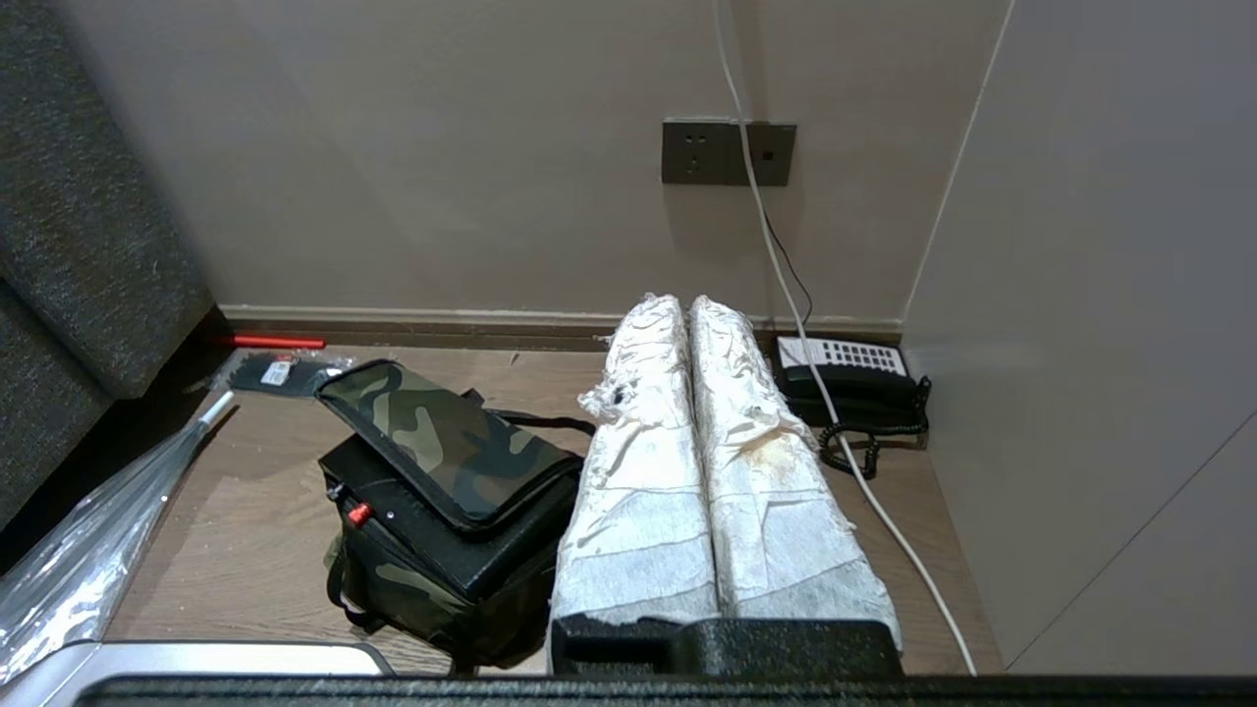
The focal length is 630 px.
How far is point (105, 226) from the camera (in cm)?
82.4
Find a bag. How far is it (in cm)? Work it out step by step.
Position in the image: (452, 487)
Opposite edges: (403, 629), (458, 396)
Apparent size = sqrt((458 - 403)**2 + (629 - 396)**2) = 239 px
Physical size ~ 27.7 cm
Depth = focal length * physical size / apparent size = 630 * 27.7 / 239 = 73.0 cm
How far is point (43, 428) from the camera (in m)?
0.784
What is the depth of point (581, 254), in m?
0.984
